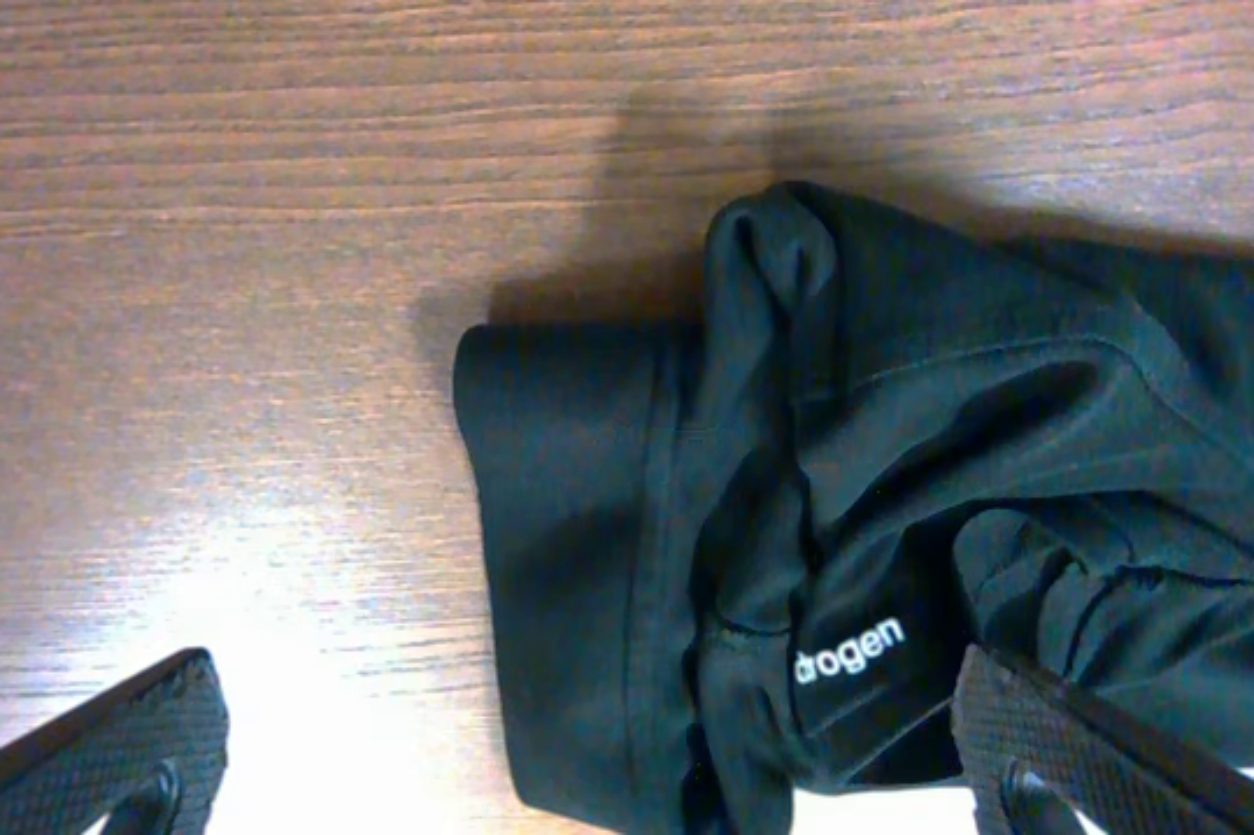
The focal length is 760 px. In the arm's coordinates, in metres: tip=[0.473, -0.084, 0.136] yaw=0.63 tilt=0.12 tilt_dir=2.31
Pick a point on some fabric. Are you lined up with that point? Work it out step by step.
Fabric: pixel (969, 440)
Spot straight below the gripper: (597, 406)
Error right in the image ≈ 0.101 m
Error up in the image ≈ -0.008 m
Image right, in the arm's axes = (cos(yaw), sin(yaw)) = (cos(0.63), sin(0.63)) = (0.808, 0.589)
Image up, in the arm's axes = (-sin(yaw), cos(yaw)) = (-0.589, 0.808)
Move = error right · image right + error up · image up = 0.101 · (0.808, 0.589) + (-0.008) · (-0.589, 0.808) = (0.086, 0.053) m
New position = tip + move = (0.473, -0.084) + (0.086, 0.053) = (0.559, -0.031) m
Distance to move = √(0.086² + 0.053²) = 0.101 m
Lined up (within 0.02 m)? 0.101 ≥ 0.02, so no
